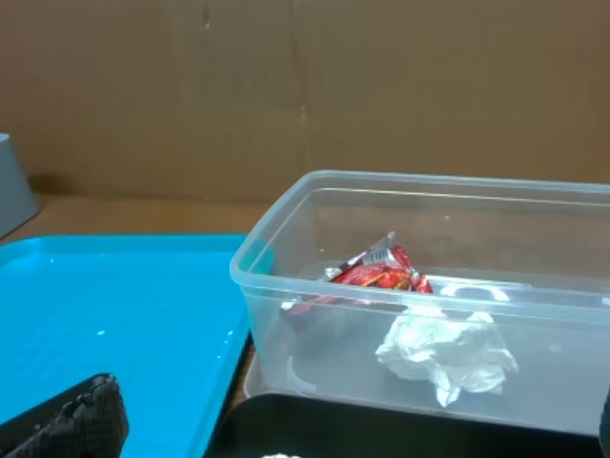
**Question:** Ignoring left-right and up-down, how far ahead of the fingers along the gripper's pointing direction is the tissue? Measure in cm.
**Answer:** 16.5cm

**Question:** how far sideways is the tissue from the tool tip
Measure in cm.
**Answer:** right by 5.1cm

